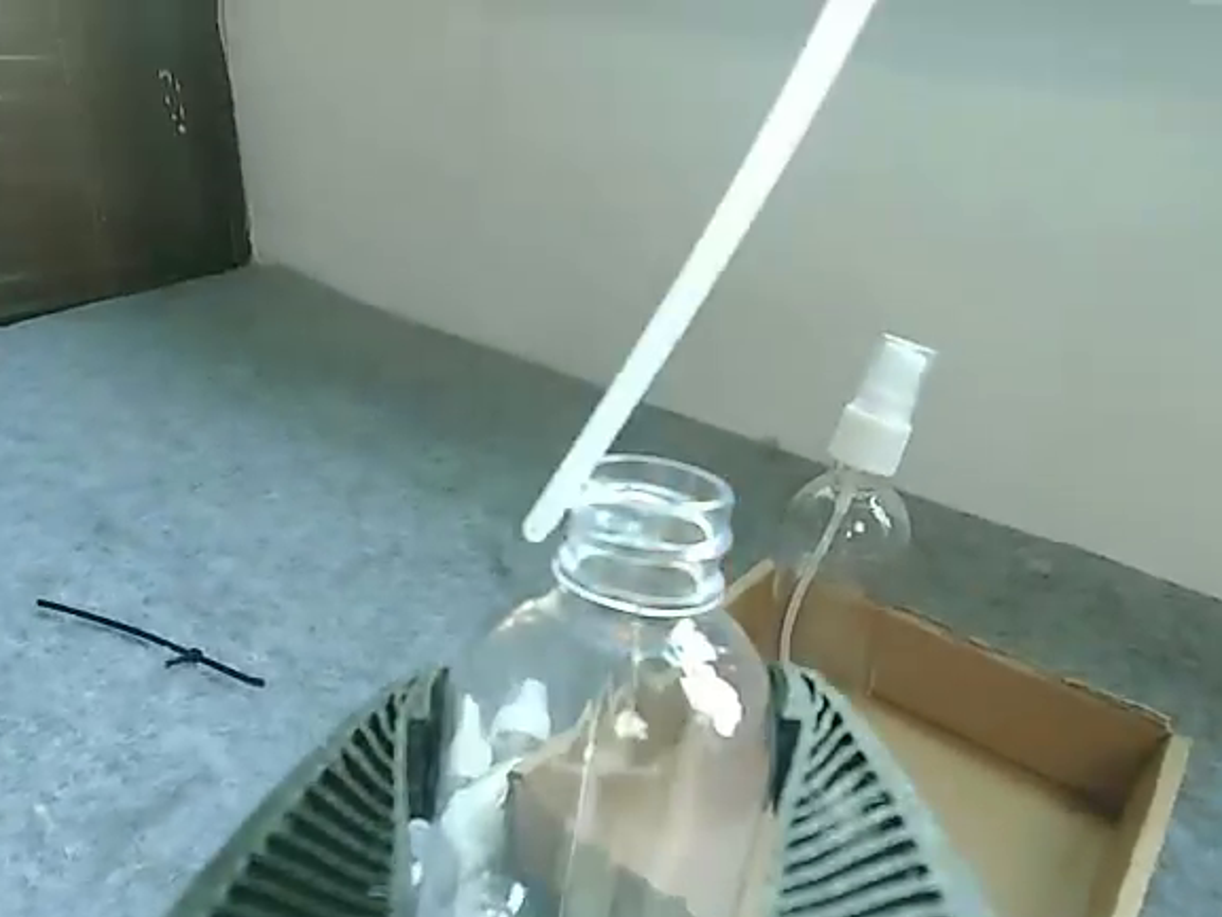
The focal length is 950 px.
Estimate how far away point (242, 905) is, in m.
0.082
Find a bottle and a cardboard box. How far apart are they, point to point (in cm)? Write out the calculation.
Bottle: at (848, 524), depth ~ 30.4 cm
Cardboard box: at (1049, 778), depth ~ 33.1 cm
Difference across the image ~ 11.6 cm
Depth difference = 33.1 - 30.4 = 2.7 cm
Total distance = sqrt(difference across the image**2 + depth difference**2) = sqrt(11.6**2 + 2.7**2) = 11.9 cm
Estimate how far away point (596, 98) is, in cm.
52.2
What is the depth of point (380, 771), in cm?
10.4
